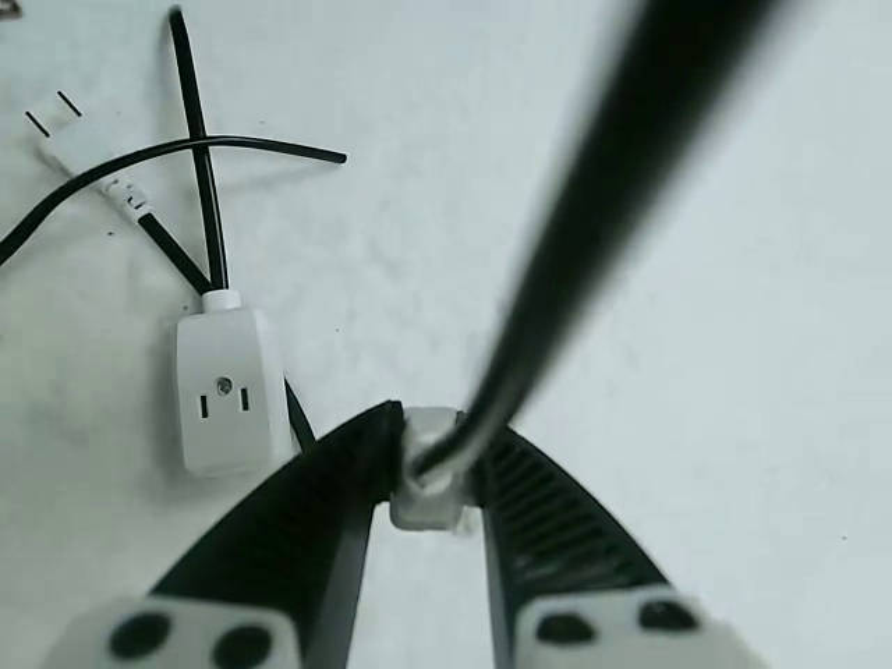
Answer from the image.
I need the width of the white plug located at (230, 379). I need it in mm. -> around 30 millimetres
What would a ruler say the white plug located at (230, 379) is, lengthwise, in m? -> around 0.055 metres
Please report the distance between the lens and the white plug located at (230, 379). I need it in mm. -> around 189 millimetres
